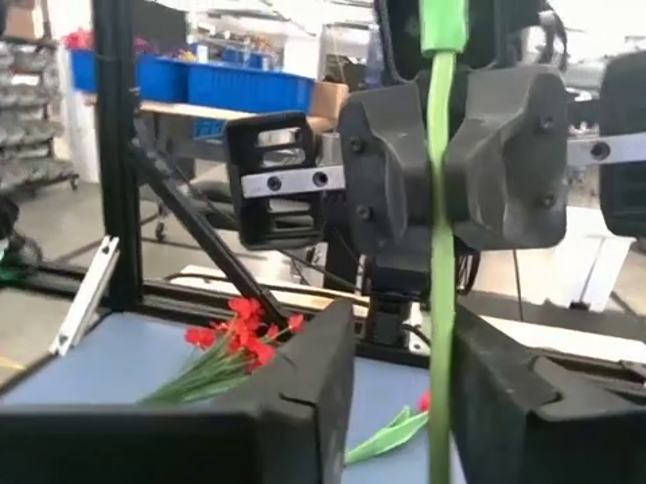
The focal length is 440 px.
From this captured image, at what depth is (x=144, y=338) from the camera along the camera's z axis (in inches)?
21.77

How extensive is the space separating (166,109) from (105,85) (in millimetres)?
1803

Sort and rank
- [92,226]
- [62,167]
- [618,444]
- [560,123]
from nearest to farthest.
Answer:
[618,444] < [560,123] < [92,226] < [62,167]

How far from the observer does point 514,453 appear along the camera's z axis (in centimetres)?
6.3

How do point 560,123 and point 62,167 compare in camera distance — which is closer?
point 560,123

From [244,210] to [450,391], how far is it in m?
0.11

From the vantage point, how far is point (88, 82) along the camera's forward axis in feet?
7.14

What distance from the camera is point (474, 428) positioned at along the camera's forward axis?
0.08 metres

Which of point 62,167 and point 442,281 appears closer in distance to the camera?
point 442,281

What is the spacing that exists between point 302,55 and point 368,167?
4.05 metres

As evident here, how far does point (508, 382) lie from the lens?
67mm

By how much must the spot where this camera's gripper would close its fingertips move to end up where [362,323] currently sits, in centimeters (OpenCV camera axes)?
(3.8, 9.4, 49.0)

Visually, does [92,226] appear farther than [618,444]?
Yes

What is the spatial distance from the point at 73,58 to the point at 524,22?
2487mm

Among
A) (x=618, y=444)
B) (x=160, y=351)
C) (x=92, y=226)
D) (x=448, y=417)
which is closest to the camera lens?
(x=618, y=444)

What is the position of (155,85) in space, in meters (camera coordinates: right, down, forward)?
(-0.814, -0.767, 2.178)

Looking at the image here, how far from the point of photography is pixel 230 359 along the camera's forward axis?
0.49m

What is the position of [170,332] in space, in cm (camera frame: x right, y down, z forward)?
(-19.3, 11.6, 56.6)

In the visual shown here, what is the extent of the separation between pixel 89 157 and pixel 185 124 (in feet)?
3.81

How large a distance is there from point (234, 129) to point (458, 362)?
0.415 feet

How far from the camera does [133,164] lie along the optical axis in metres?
0.54

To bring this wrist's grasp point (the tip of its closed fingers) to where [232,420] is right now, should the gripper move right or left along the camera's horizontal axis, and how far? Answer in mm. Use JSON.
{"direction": "left", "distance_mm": 26}

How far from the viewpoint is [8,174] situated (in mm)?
3409

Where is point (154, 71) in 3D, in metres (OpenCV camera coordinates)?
(-0.812, -0.824, 2.154)

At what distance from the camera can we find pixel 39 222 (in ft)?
10.12

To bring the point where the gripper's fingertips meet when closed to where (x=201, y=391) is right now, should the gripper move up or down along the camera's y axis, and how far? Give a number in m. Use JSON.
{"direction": "down", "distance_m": 0.137}

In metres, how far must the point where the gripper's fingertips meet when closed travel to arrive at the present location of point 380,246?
0.04
